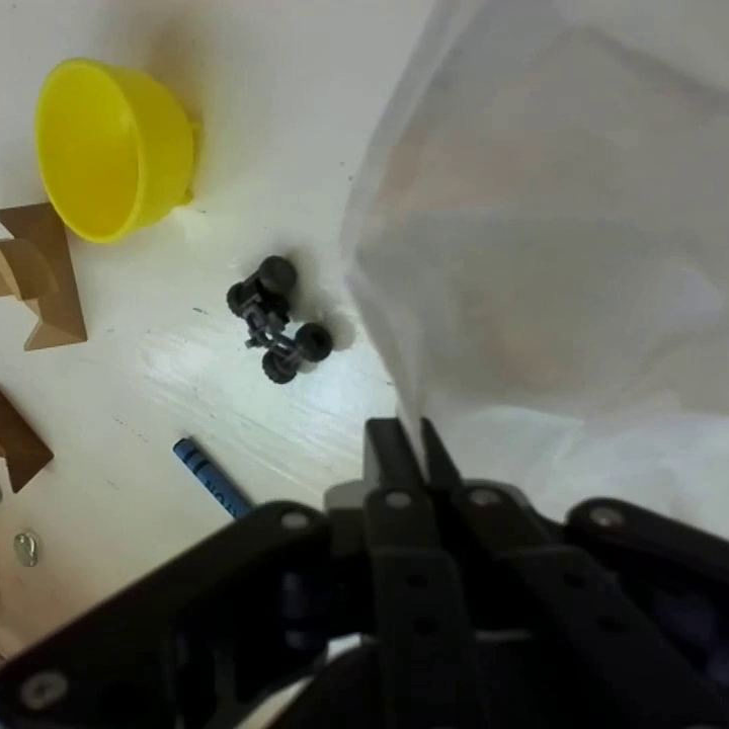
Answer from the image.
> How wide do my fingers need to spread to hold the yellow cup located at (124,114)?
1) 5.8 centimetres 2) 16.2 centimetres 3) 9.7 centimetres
1) 5.8 centimetres
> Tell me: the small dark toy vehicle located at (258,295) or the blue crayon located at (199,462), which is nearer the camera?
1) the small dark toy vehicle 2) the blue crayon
1) the small dark toy vehicle
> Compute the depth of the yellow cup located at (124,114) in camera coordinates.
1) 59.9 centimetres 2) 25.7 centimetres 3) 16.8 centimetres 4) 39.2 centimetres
2) 25.7 centimetres
